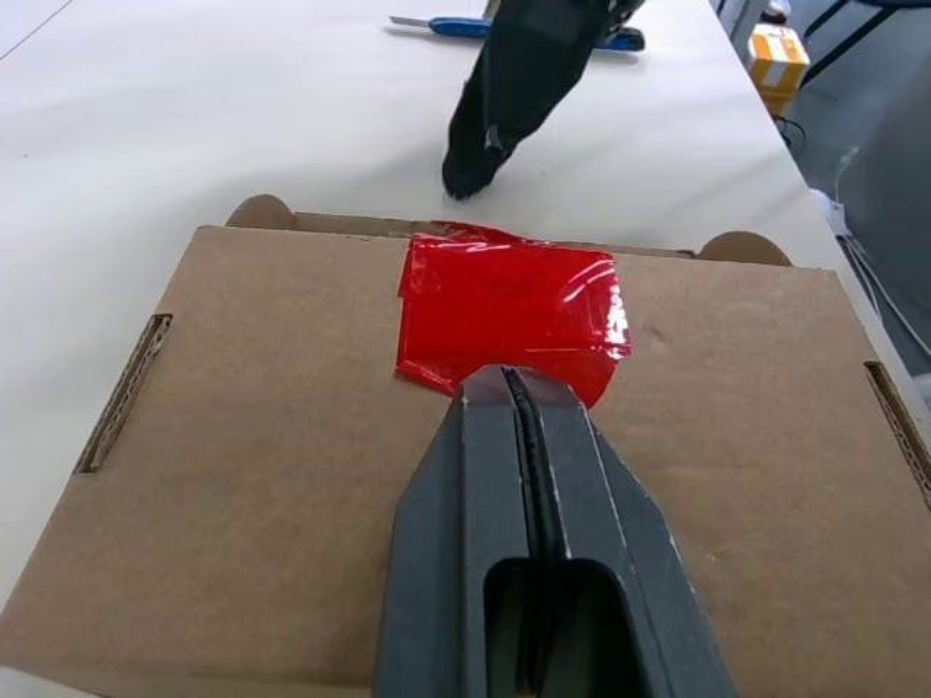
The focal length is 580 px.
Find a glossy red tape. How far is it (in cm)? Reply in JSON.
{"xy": [508, 310], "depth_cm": 11.8}
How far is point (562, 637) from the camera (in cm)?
5.9
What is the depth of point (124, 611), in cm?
8.5
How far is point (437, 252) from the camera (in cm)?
12.9
